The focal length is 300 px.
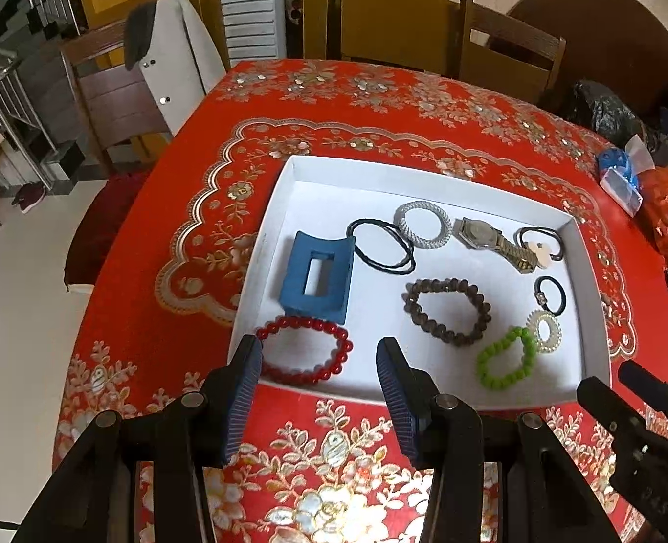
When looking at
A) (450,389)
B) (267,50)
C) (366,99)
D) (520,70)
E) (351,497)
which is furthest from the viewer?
(267,50)

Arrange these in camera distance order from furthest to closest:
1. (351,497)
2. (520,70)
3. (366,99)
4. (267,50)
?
(267,50) → (520,70) → (366,99) → (351,497)

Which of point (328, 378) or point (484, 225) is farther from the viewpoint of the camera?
point (484, 225)

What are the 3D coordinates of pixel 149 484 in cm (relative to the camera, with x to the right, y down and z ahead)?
(-13.8, 16.4, 15.4)

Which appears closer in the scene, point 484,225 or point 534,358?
point 534,358

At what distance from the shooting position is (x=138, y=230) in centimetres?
26.4

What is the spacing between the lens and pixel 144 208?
0.915ft

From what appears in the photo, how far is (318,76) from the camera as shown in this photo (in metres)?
0.436

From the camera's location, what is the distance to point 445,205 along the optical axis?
298mm

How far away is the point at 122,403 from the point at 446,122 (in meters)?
0.513

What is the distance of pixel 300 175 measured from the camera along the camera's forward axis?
0.293m

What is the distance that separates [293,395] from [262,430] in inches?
1.35

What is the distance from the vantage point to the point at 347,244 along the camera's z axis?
22.8cm

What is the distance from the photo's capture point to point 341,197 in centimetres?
29.3

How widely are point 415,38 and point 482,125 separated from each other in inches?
22.12

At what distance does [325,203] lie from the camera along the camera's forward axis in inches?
11.33

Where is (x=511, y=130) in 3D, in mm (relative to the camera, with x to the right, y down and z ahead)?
(302, -236, 405)

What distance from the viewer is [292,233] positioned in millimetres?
268

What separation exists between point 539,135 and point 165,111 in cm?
88.8

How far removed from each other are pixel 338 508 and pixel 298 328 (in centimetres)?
14.0

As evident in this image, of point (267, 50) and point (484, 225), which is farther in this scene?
point (267, 50)

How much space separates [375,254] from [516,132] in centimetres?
38.1

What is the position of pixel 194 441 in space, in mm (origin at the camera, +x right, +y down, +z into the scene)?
(-35, 43, 61)
